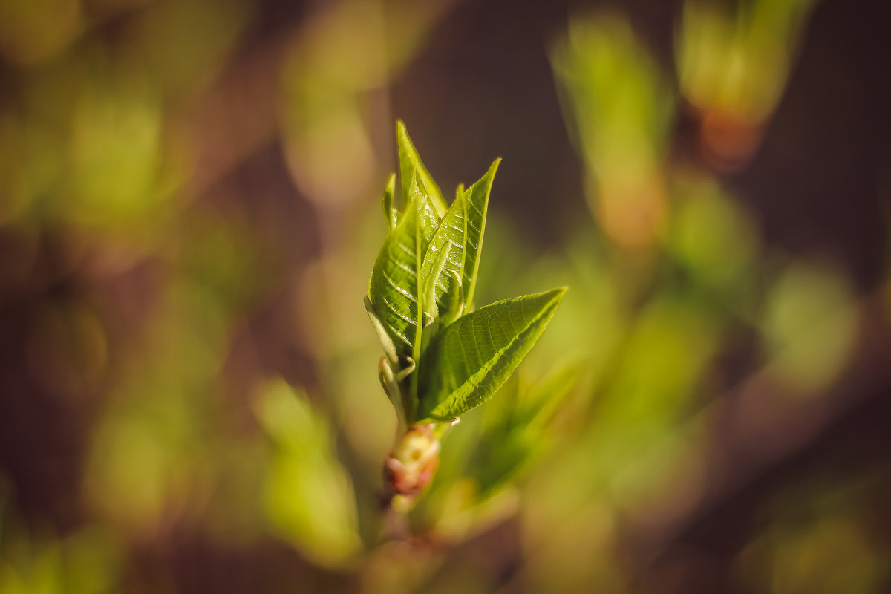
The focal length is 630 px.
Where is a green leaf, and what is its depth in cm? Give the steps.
Position in the image: (404, 275)
Edges: (398, 356), (414, 178)
Span in the image = √((414 - 398)² + (356 - 178)²) = 179 px
Physical span ≈ 2.1 cm
Depth = focal length × physical span / span in the image = 630 × 2.1 / 179 = 7.4 cm
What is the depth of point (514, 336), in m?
0.072
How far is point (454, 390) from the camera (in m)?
0.077
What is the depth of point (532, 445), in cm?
10.5
